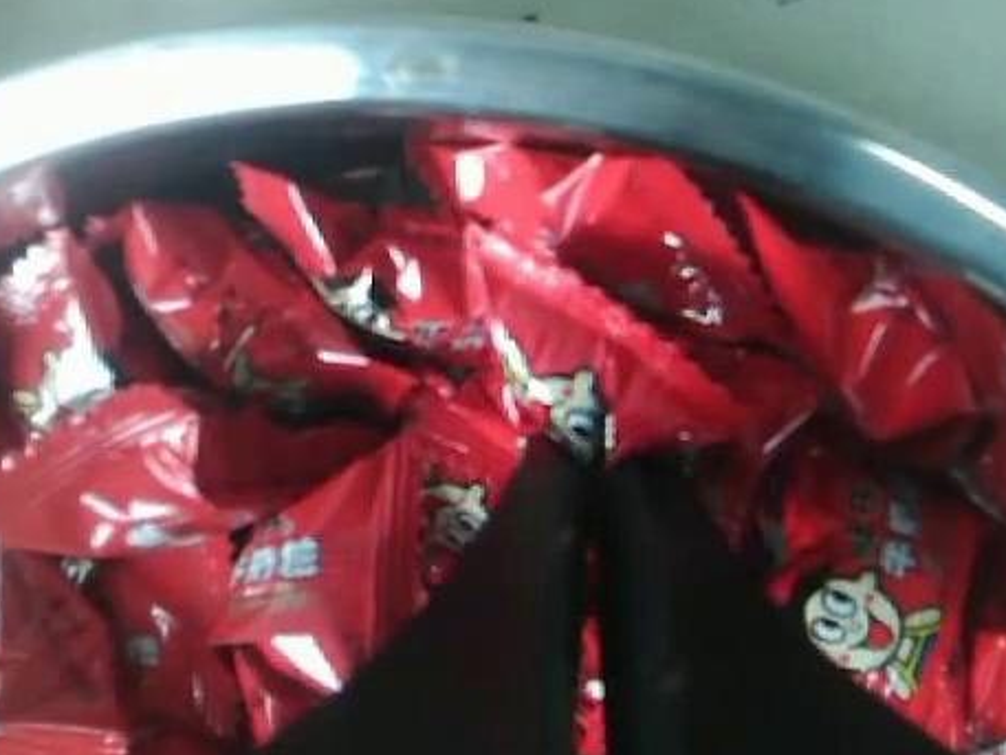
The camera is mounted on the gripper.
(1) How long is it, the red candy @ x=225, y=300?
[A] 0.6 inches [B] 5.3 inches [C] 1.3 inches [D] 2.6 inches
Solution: C
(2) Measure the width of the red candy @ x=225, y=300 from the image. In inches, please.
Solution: 0.6 inches
